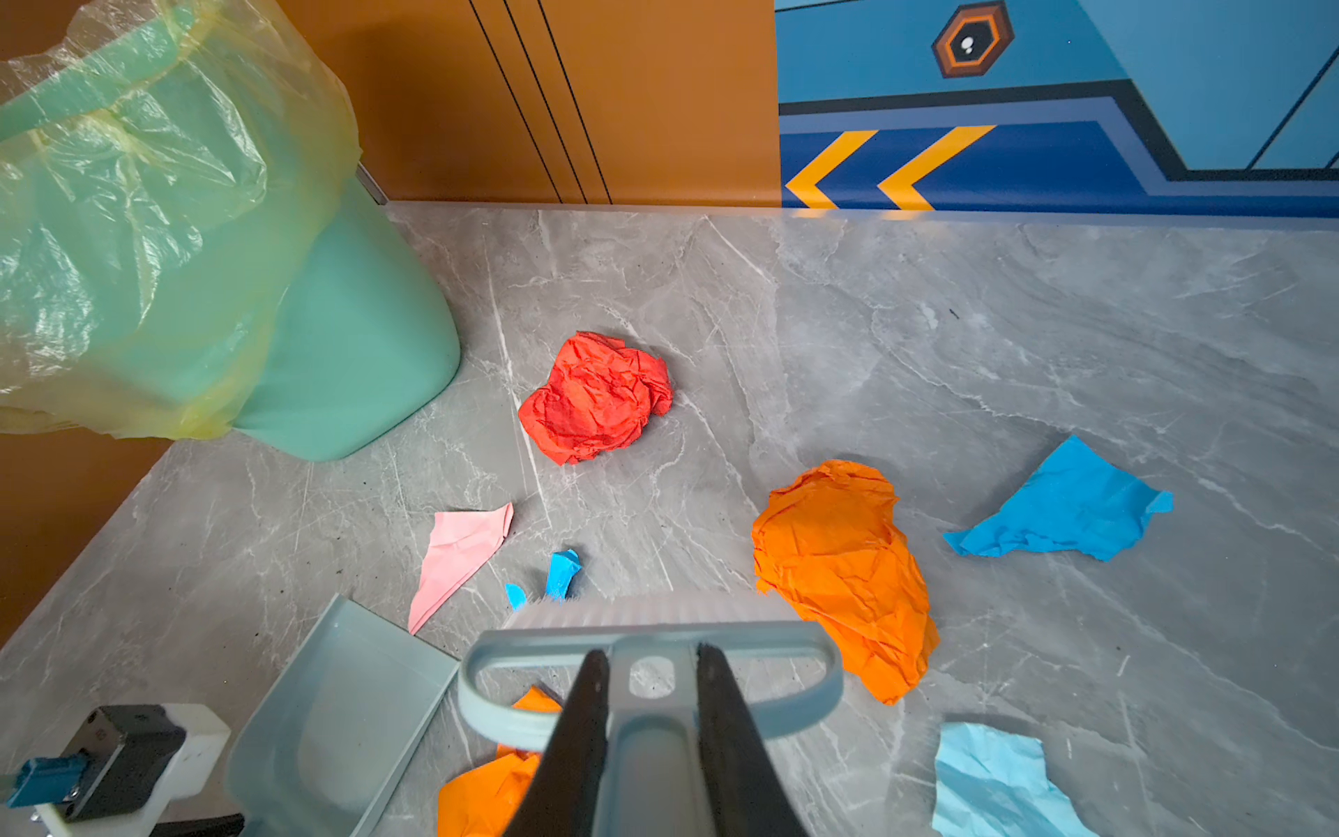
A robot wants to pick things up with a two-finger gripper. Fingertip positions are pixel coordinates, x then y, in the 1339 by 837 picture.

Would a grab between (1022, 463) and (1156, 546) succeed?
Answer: Yes

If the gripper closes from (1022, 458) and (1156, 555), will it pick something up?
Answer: Yes

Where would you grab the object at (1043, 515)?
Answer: [[984, 490], [1154, 556]]

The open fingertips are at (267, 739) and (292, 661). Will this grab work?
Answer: No

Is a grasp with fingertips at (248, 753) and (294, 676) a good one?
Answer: No

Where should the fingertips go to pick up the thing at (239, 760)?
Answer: [[248, 707], [296, 719]]

